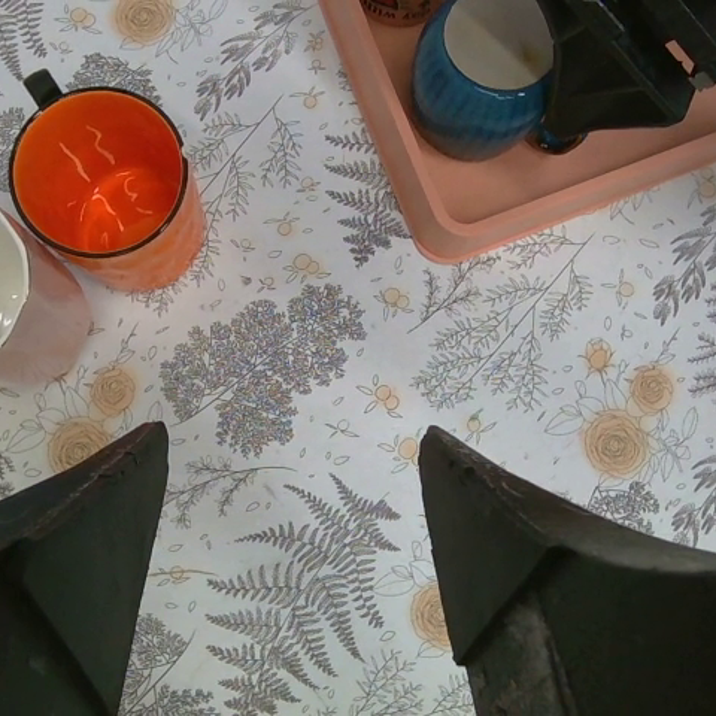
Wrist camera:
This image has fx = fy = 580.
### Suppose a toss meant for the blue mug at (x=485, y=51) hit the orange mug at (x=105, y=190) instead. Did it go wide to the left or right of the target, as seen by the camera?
left

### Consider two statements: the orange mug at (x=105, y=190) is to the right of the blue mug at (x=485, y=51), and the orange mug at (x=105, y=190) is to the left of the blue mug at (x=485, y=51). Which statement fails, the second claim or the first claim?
the first claim

